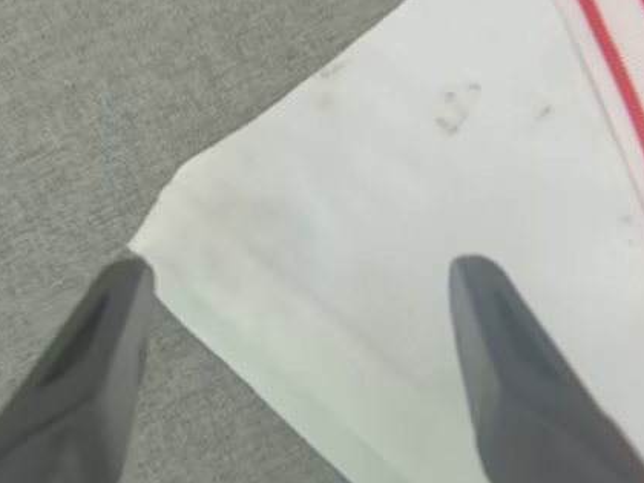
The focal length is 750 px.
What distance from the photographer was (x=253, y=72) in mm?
185

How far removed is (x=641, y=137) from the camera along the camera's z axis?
0.582 ft

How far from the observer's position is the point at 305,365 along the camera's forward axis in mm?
172

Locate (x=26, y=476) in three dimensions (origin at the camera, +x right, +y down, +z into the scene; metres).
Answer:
(-0.027, 0.022, 0.070)

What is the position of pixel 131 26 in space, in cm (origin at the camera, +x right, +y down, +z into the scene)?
(-4.8, -5.5, 18.9)

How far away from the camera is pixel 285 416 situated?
0.561 ft

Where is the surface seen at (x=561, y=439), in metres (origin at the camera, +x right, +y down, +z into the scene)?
(0.024, 0.020, 0.074)

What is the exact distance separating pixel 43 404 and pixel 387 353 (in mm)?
106

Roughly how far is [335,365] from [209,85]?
7.5 cm

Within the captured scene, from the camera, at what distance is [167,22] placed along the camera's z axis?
0.618ft

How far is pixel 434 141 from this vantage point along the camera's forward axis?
0.588 feet

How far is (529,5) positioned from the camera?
0.18 m

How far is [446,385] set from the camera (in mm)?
171

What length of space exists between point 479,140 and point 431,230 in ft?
0.08

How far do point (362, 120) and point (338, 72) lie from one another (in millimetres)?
14

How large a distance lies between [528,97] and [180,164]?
0.09m

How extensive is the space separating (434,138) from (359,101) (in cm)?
2.0

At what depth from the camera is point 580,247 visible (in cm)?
17.5
